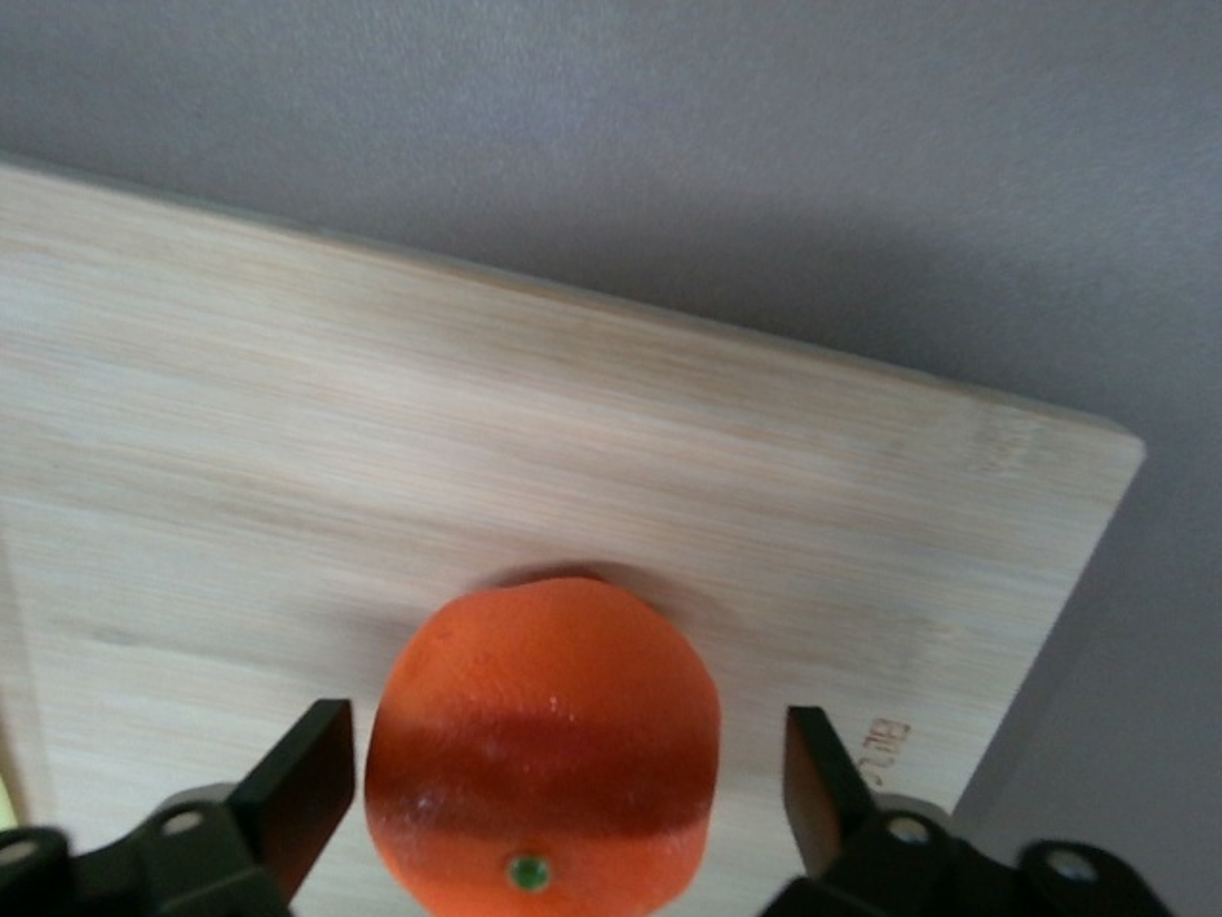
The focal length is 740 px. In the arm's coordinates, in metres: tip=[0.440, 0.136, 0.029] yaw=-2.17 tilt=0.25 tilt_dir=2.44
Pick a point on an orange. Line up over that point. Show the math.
Orange: pixel (541, 768)
Spot straight below the gripper: (570, 746)
Offset right in the image: about -0.002 m
Offset up in the image: about 0.021 m (as if seen from straight overhead; perspective puts the point's pixel below the landing spot)
Image right, in the arm's axes = (cos(yaw), sin(yaw)) = (cos(-2.17), sin(-2.17)) = (-0.564, -0.826)
Image up, in the arm's axes = (-sin(yaw), cos(yaw)) = (0.826, -0.564)
Move = offset right * image right + offset up * image up = -0.002 * (-0.564, -0.826) + 0.021 * (0.826, -0.564) = (0.018, -0.010) m
Goal = tip + move = (0.440, 0.136) + (0.018, -0.010) = (0.458, 0.126) m
Distance to move = sqrt(0.018^2 + (-0.010)^2) = 0.021 m
Lined up to begin with (within 0.02 m)? 0.021 >= 0.02, so no
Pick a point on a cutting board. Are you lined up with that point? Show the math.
Cutting board: pixel (281, 440)
Spot straight below the gripper: (570, 746)
Offset right in the image: about -0.064 m
Offset up in the image: about 0.065 m
Image right, in the arm's axes = (cos(yaw), sin(yaw)) = (cos(-2.17), sin(-2.17)) = (-0.564, -0.826)
Image up, in the arm's axes = (-sin(yaw), cos(yaw)) = (0.826, -0.564)
Move = offset right * image right + offset up * image up = -0.064 * (-0.564, -0.826) + 0.065 * (0.826, -0.564) = (0.090, 0.016) m
Goal = tip + move = (0.440, 0.136) + (0.090, 0.016) = (0.530, 0.152) m
Distance to move = sqrt(0.090^2 + 0.016^2) = 0.091 m
Lined up (within 0.02 m)? 0.091 >= 0.02, so no
